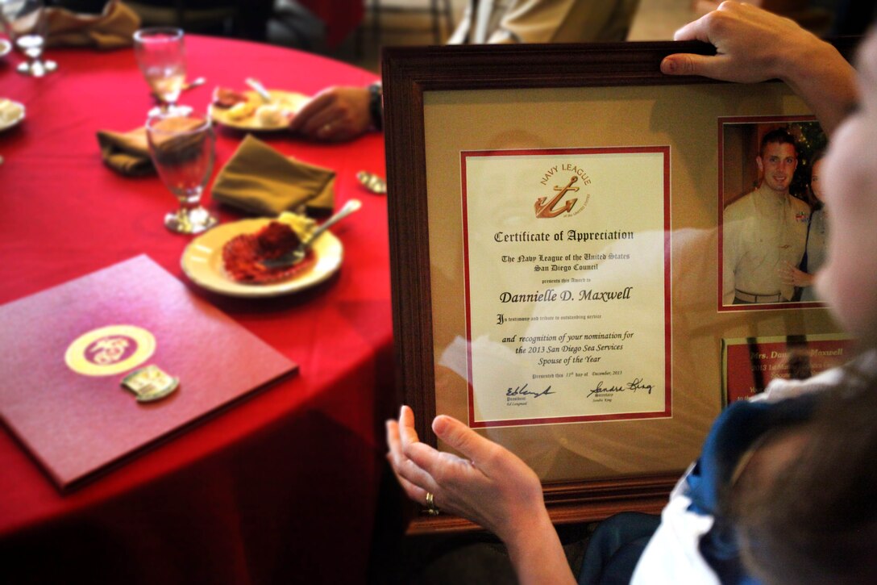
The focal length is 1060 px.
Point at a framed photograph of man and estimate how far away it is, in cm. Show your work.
Pixel: (571, 257)
Endpoints: (550, 47), (596, 517)
Apparent span = sqrt((596 - 550)**2 + (517 - 47)**2) = 472 px
Real span ~ 42.4 cm
Depth = focal length * real span / apparent span = 1060 * 42.4 / 472 = 95.2 cm
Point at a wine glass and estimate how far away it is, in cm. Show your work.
Pixel: (183, 165)
Endpoints: (176, 109), (193, 233)
Apparent span = sqrt((193 - 176)**2 + (233 - 109)**2) = 125 px
Real span ~ 15.1 cm
Depth = focal length * real span / apparent span = 1060 * 15.1 / 125 = 128.0 cm
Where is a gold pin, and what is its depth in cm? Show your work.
Pixel: (150, 383)
Endpoints: (122, 382), (179, 385)
Apparent span = sqrt((179 - 122)**2 + (385 - 382)**2) = 57 px
Real span ~ 5.5 cm
Depth = focal length * real span / apparent span = 1060 * 5.5 / 57 = 102.3 cm
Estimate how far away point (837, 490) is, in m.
0.736
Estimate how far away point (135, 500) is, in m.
0.939
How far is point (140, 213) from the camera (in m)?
1.323
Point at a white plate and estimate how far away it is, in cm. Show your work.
Pixel: (221, 283)
Endpoints: (182, 260), (340, 265)
Apparent span = sqrt((340 - 182)**2 + (265 - 260)**2) = 158 px
Real span ~ 17.7 cm
Depth = focal length * real span / apparent span = 1060 * 17.7 / 158 = 118.7 cm
